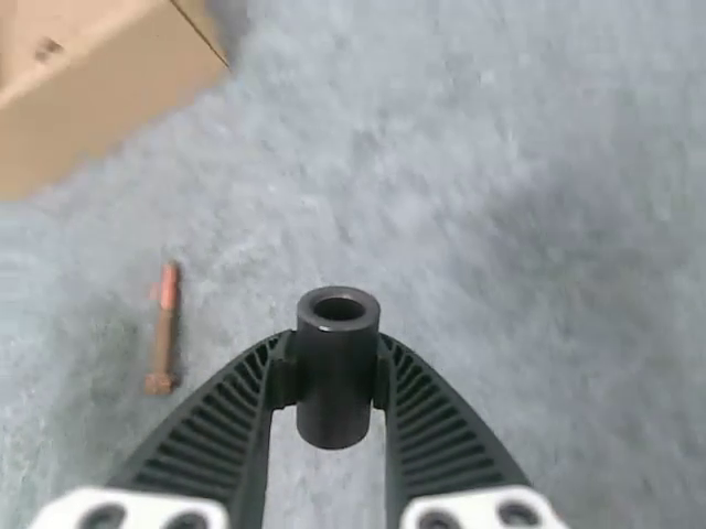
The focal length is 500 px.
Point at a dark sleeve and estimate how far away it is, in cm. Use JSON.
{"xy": [337, 368], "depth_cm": 11.5}
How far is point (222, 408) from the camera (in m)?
0.098
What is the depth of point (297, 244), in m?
0.280
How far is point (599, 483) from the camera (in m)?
0.211
